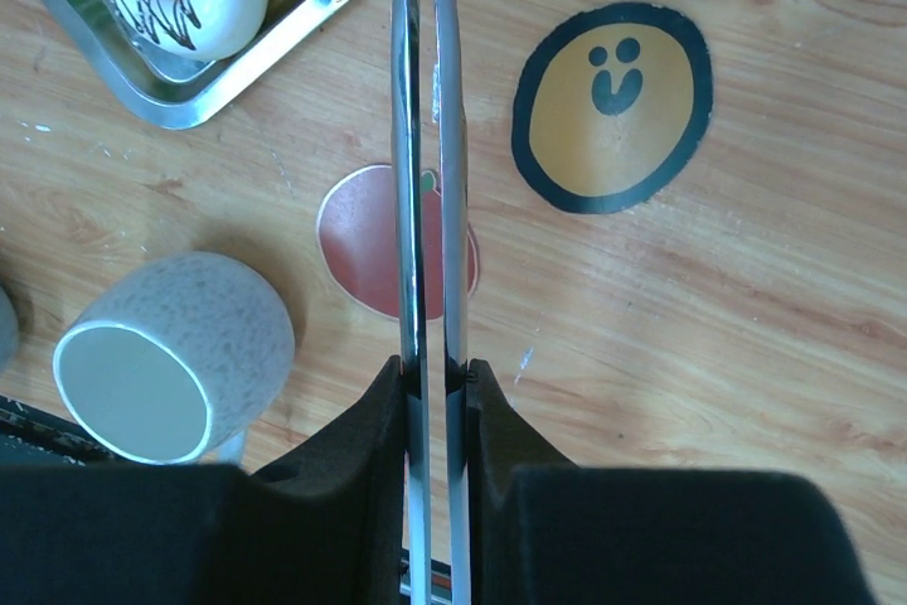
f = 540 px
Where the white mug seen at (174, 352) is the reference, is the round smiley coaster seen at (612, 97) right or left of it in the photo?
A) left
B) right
B

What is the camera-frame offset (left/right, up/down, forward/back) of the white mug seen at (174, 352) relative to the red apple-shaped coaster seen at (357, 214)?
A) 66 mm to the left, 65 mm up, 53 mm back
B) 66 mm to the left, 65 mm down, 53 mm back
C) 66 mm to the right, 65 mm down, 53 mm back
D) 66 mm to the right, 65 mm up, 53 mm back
B

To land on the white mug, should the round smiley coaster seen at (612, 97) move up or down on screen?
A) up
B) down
B

